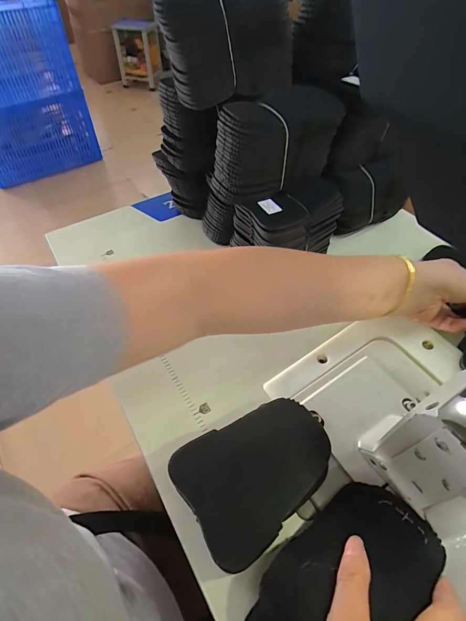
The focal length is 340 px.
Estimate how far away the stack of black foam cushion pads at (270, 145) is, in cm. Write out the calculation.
Edges: (218, 115), (344, 115)
Actual size ~ 15.3 cm
Size in the image = 344 - 218 = 126 px
Distance from the camera = focal length * actual size / size in the image = 340 * 15.3 / 126 = 41.3 cm
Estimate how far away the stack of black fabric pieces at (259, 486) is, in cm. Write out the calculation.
Edges: (191, 510), (329, 438)
Actual size ~ 13.8 cm
Size in the image = sqrt((329 - 191)**2 + (510 - 438)**2) = 156 px
Distance from the camera = focal length * actual size / size in the image = 340 * 13.8 / 156 = 30.1 cm
